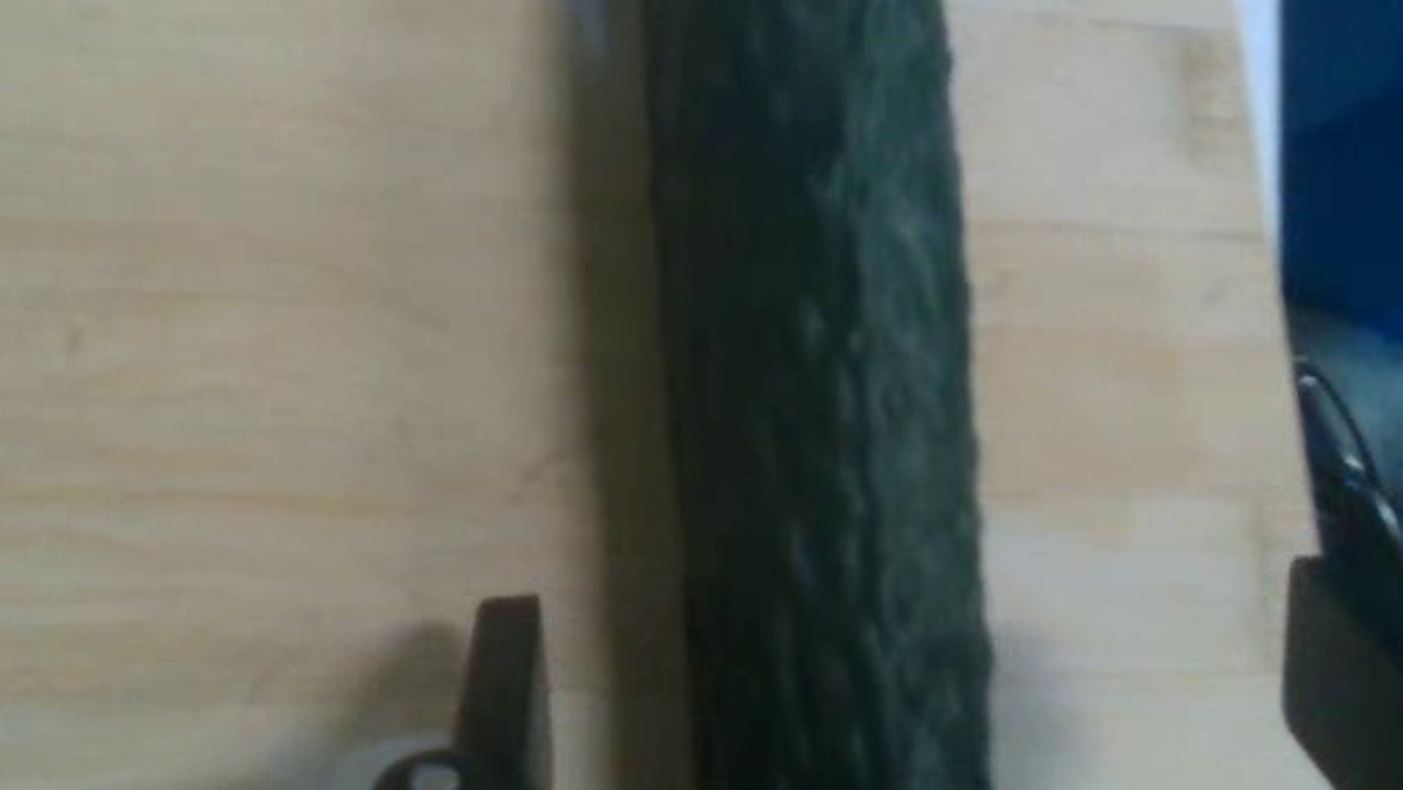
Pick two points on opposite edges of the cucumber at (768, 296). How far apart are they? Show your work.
Real size: about 3.6 cm
Edge pixels: (661, 303), (966, 285)
Size in pixels = sqrt((966 - 661)^2 + (303 - 285)^2) = 306 px
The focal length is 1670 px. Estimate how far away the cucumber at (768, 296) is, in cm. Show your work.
Depth = focal length * real size / size in pixels = 1670 * 3.6 / 306 = 19.6 cm
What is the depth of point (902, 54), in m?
0.198
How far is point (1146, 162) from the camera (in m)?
0.250
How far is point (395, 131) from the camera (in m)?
0.216
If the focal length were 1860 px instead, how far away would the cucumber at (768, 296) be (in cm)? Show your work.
Depth = focal length * real size / size in pixels = 1860 * 3.6 / 306 = 21.9 cm
